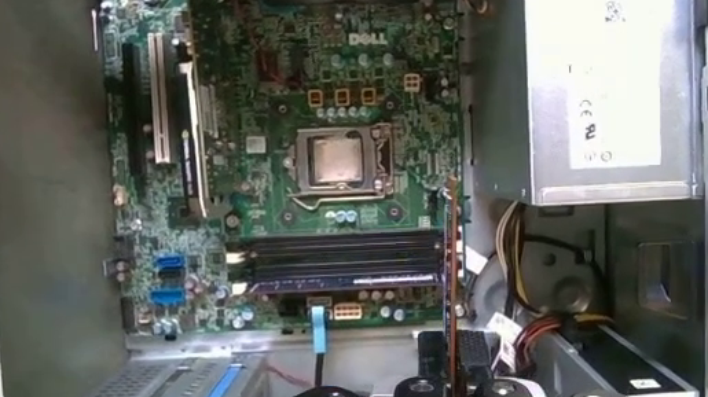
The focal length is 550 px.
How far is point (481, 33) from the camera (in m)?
0.345
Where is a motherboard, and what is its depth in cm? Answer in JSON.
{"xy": [286, 139], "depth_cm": 38.1}
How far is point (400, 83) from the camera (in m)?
0.382
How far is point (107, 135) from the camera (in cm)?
37.4
